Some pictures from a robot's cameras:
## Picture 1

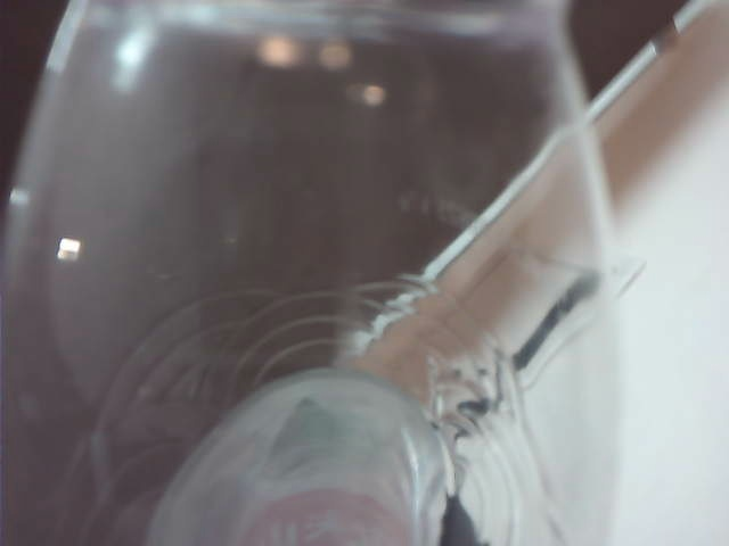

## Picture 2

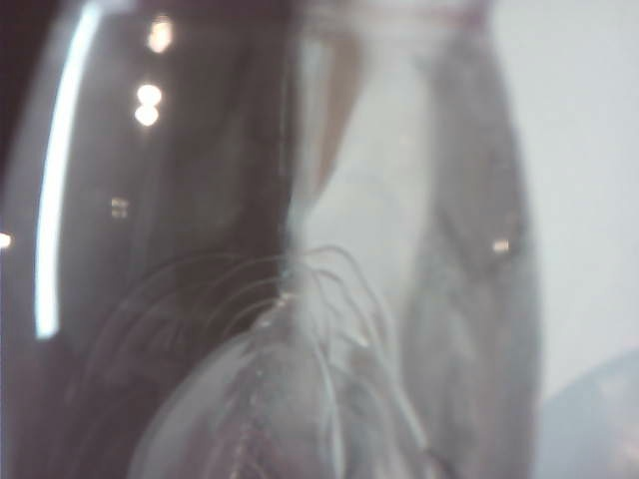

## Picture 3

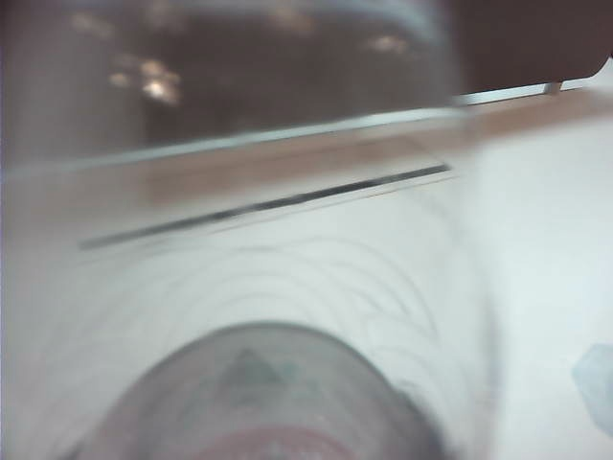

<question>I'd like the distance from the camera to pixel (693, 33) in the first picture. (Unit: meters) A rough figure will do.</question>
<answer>Roughly 0.54 meters.</answer>
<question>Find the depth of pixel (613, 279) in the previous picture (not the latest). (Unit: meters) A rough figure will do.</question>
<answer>The depth is 0.17 meters.</answer>
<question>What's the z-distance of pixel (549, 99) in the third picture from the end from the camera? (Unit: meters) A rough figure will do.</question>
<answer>Pixel (549, 99) in the third picture from the end sits about 0.66 meters away.</answer>
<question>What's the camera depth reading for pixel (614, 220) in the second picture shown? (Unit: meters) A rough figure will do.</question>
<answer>Its depth is about 0.17 meters.</answer>
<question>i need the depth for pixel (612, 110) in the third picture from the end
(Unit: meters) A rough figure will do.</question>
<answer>I'd estimate 0.51 meters.</answer>
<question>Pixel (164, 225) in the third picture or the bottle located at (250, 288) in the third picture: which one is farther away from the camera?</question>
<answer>Pixel (164, 225) in the third picture is further.</answer>
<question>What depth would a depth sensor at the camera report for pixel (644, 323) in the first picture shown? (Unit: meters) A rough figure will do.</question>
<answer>Roughly 0.31 meters.</answer>
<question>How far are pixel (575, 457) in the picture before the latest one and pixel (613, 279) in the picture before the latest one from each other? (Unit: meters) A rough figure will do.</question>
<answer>They're about 0.07 meters apart.</answer>
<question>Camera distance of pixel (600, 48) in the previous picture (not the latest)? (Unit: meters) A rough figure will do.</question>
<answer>Around 0.19 meters.</answer>
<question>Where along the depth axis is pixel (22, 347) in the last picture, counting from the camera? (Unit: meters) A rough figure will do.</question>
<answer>The camera is 0.26 meters from pixel (22, 347) in the last picture.</answer>
